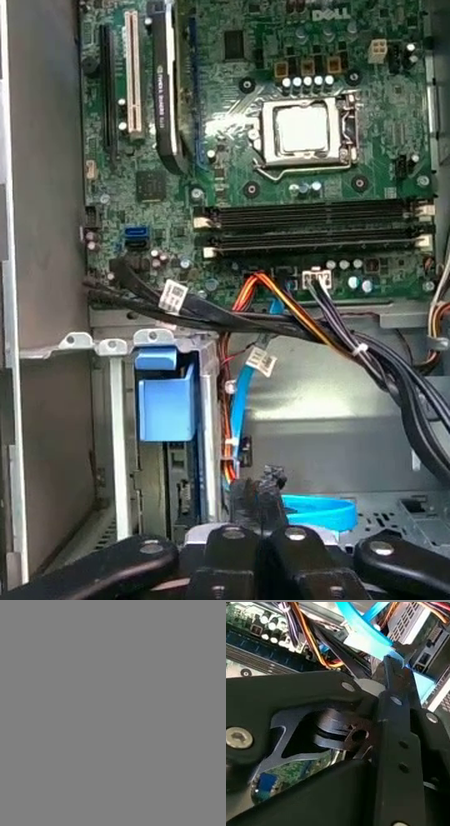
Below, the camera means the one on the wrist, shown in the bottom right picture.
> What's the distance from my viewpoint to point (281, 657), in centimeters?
About 34.1 centimeters
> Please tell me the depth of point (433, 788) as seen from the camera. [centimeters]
About 9.3 centimeters
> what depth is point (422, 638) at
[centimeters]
About 21.0 centimeters
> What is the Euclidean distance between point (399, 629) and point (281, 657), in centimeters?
About 15.0 centimeters
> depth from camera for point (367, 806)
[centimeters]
About 7.2 centimeters
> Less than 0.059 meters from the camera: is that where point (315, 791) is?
No
